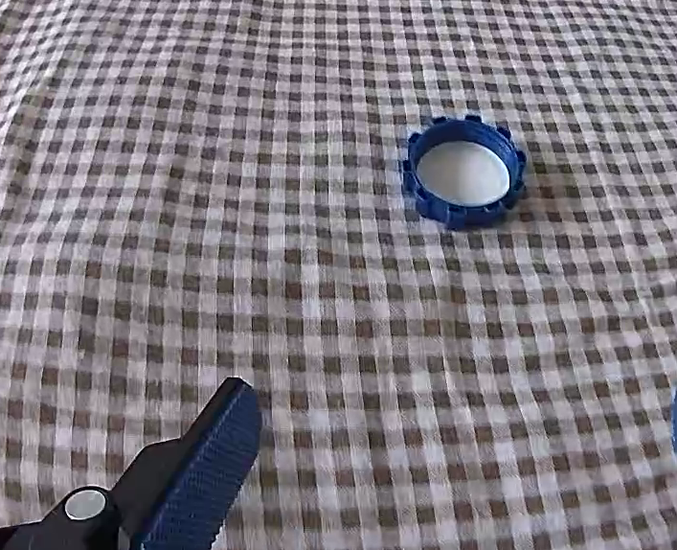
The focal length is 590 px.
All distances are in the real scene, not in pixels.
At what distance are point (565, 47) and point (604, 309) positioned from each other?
16.7 cm

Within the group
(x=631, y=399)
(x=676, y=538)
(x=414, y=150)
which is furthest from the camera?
(x=414, y=150)

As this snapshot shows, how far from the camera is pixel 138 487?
3.34 inches

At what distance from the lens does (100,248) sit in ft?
0.705

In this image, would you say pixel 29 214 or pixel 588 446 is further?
pixel 29 214

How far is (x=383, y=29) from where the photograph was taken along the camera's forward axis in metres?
0.309

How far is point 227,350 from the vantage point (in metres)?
0.206

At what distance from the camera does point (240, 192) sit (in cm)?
24.4

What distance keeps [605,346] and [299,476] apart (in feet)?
0.412

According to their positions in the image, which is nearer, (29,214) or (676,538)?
(676,538)

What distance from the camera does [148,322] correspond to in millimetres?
206

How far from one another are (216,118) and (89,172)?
65mm

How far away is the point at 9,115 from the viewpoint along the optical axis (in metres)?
0.256

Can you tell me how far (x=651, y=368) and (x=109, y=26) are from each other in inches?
12.67

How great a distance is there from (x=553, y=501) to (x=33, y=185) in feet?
0.798

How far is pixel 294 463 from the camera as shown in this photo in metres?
0.189

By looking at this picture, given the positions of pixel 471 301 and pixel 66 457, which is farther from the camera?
pixel 471 301

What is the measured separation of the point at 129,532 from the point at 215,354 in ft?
0.429

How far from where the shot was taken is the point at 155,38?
0.293 meters

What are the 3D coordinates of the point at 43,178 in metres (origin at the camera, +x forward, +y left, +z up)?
(0.238, 0.134, 0.039)

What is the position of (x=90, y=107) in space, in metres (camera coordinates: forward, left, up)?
(0.260, 0.123, 0.076)

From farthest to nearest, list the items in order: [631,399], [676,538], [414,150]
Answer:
[414,150], [631,399], [676,538]

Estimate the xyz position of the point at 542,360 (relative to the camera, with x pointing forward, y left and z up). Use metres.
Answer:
(0.210, -0.075, -0.033)
